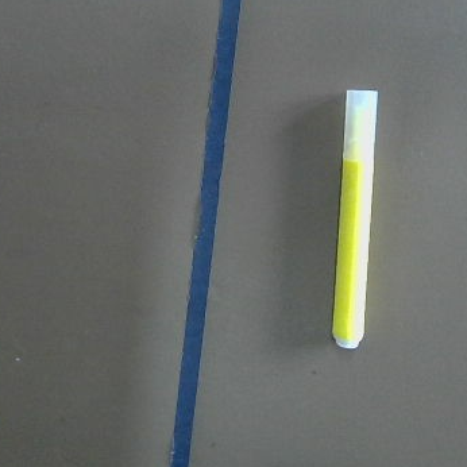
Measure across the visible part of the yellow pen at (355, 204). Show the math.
Real size ≈ 13.2 cm
Edge pixels: (347, 347), (362, 90)
Size in pixels = √((362 - 347)² + (347 - 90)²) = 257 px
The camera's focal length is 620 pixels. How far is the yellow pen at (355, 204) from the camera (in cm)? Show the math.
Depth = focal length × real size / size in pixels = 620 × 13.2 / 257 = 31.8 cm
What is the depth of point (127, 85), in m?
0.32
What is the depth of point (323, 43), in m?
0.32
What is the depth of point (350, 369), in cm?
33.2
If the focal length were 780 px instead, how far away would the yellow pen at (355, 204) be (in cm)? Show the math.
Depth = focal length × real size / size in pixels = 780 × 13.2 / 257 = 40.1 cm
